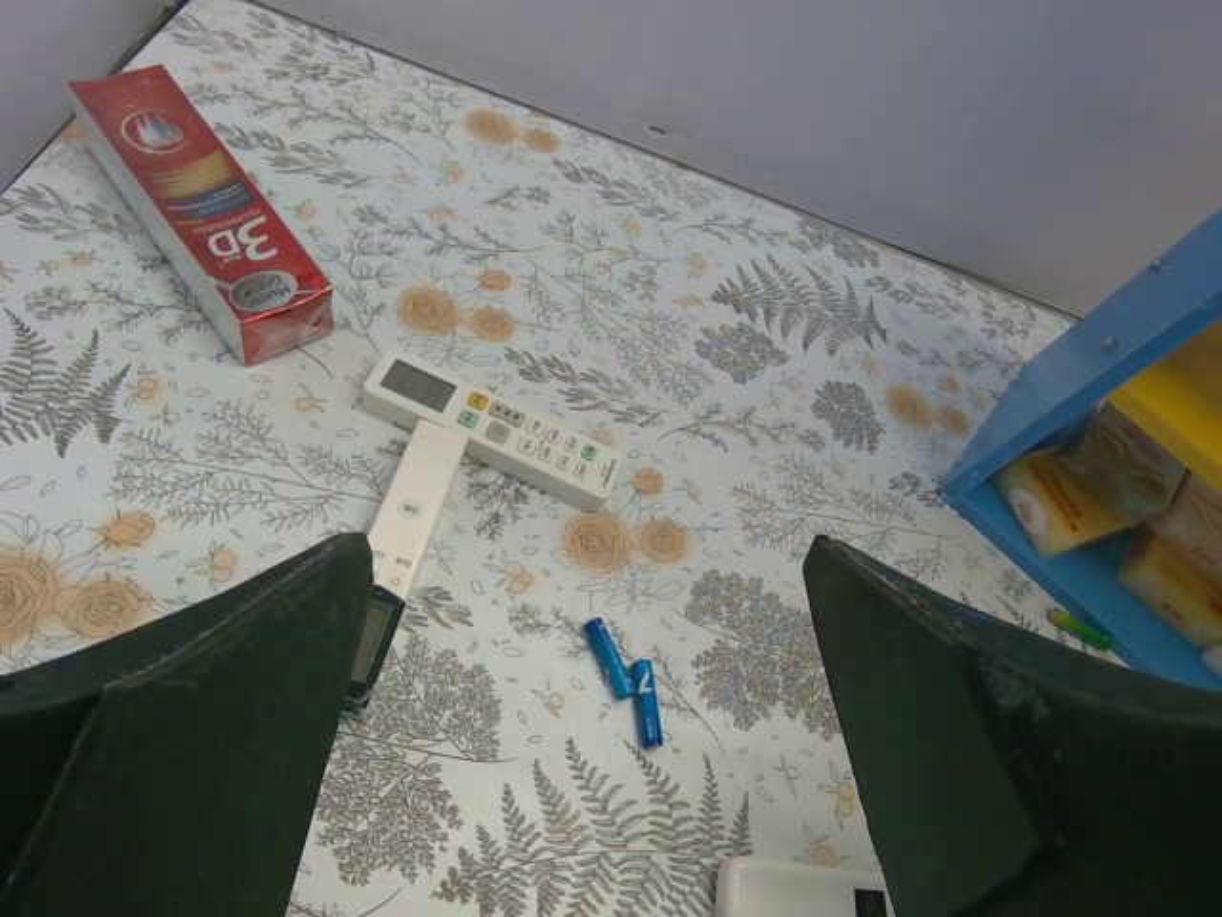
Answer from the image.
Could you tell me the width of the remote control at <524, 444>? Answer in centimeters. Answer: 3.6 cm
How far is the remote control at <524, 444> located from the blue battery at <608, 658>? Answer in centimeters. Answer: 12.5 cm
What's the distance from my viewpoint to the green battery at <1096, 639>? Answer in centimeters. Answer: 49.3 cm
